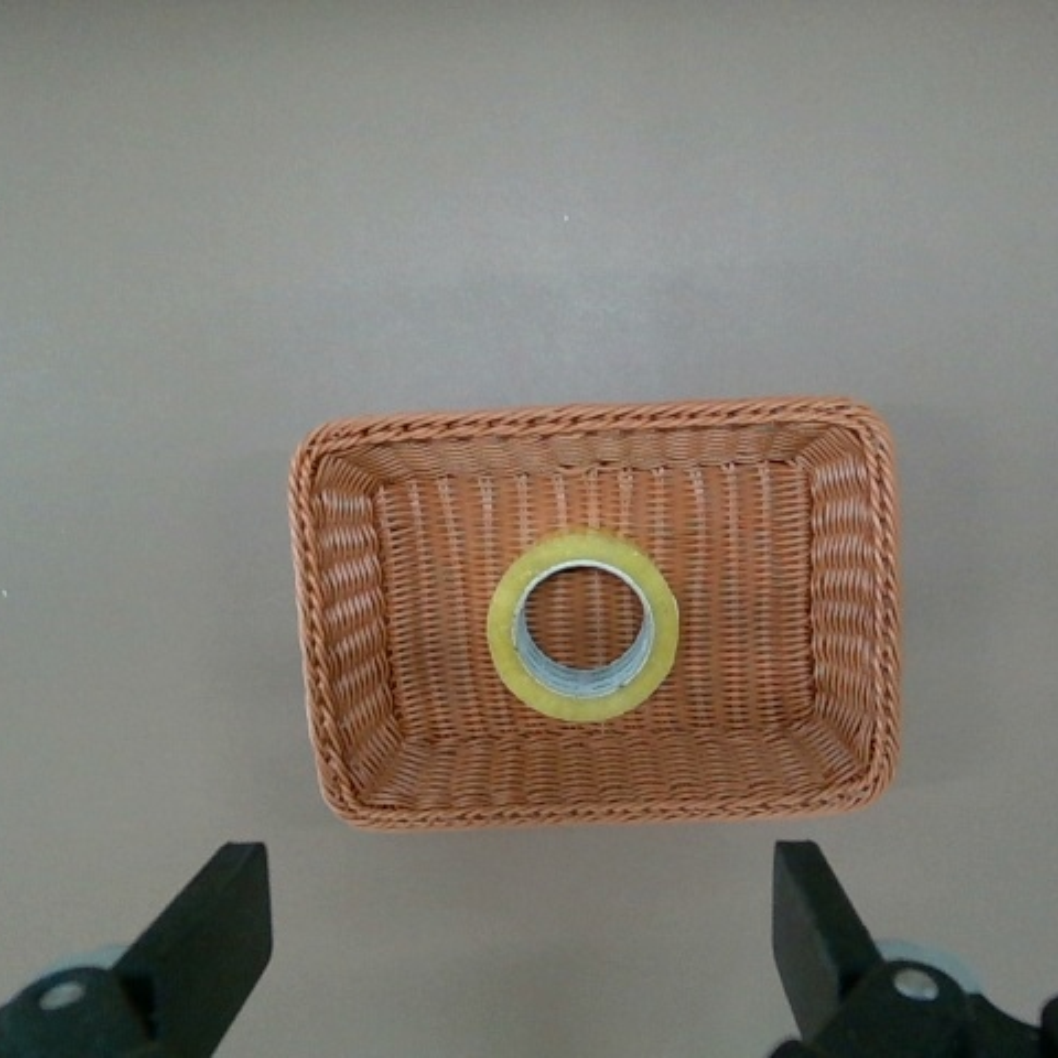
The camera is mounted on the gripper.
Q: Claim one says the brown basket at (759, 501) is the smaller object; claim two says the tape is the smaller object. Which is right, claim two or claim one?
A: Claim two.
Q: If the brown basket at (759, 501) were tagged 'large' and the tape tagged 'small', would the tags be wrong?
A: No.
